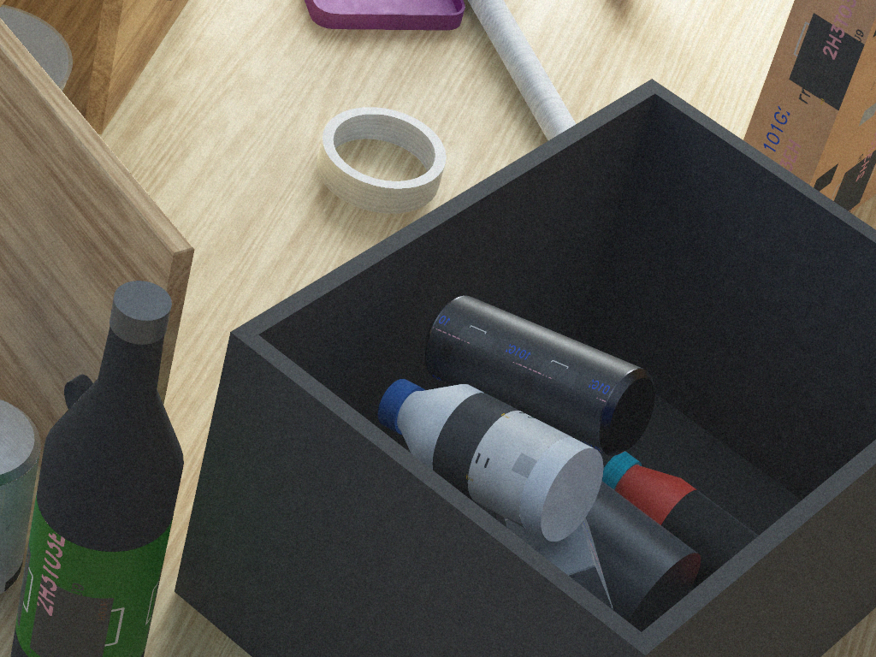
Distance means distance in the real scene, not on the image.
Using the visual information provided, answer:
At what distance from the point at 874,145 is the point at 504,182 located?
0.46 m

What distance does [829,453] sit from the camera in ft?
5.88

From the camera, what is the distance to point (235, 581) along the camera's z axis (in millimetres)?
1610

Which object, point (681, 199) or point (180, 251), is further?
point (681, 199)

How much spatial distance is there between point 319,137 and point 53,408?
421 millimetres

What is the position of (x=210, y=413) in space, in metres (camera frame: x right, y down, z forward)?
(-0.149, 0.056, 1.775)

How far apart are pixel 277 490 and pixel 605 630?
0.23 metres

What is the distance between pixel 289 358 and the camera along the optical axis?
5.133 feet

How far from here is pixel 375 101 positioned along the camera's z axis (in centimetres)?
205.6

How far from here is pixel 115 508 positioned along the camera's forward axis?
144.5cm

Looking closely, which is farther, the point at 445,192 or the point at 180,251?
the point at 445,192

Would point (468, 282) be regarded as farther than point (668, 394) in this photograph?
No

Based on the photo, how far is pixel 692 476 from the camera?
182.3 cm

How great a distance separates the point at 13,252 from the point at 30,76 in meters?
0.13

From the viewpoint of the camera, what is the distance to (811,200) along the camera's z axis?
1712 millimetres

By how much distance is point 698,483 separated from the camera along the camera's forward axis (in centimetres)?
181.9

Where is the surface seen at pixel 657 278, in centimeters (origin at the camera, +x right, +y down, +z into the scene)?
(14.8, -3.4, 182.9)
